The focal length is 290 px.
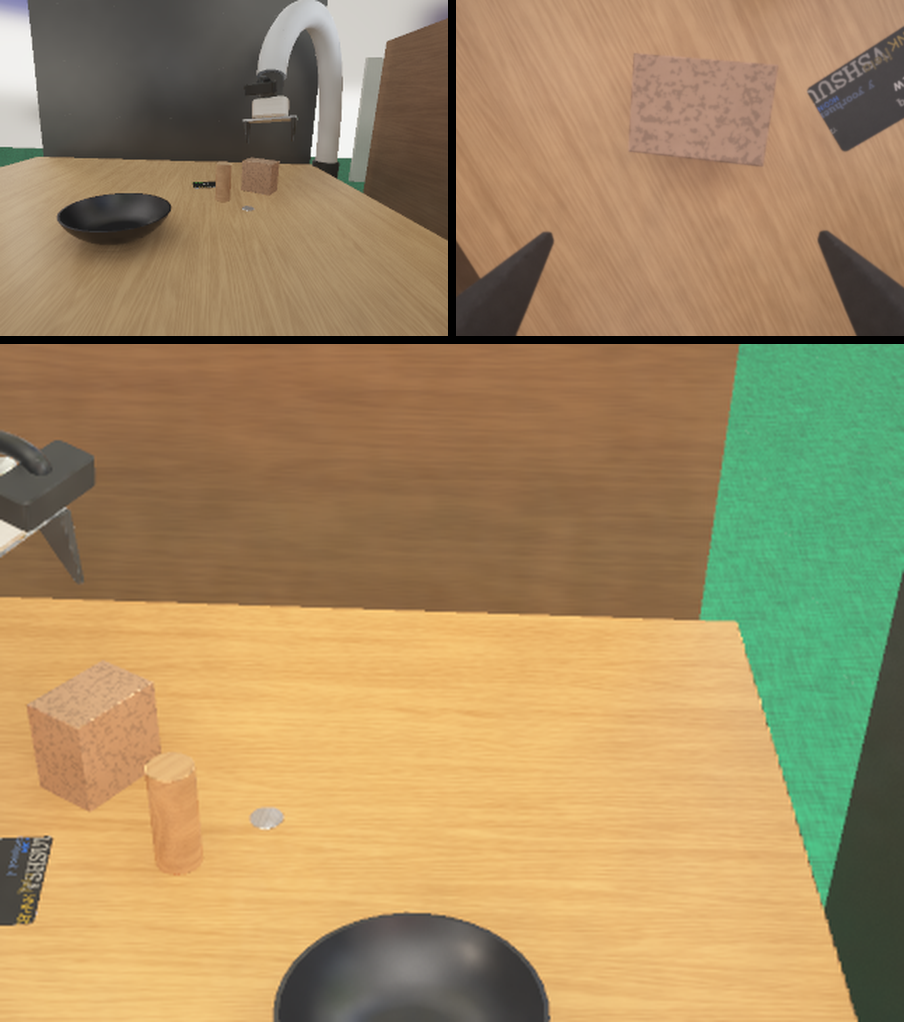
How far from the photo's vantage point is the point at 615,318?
255mm

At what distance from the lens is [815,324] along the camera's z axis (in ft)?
0.751

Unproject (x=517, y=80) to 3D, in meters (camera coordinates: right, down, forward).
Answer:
(-0.128, -0.069, 0.232)

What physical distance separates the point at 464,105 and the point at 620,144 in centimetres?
13.5

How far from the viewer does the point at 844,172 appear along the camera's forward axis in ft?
0.680

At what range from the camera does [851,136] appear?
0.202 meters

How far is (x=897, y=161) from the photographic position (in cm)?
20.1

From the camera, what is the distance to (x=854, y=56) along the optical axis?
0.637ft

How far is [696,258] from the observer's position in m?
0.235

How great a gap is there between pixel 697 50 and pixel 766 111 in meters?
0.094

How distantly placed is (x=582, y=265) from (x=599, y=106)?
0.453 feet

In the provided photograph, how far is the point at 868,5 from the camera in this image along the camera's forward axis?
0.188 metres

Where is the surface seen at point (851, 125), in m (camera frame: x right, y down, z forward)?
(0.122, -0.030, 0.201)

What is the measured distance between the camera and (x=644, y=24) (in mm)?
211

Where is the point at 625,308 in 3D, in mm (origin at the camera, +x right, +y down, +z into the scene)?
(-48, 124, 252)
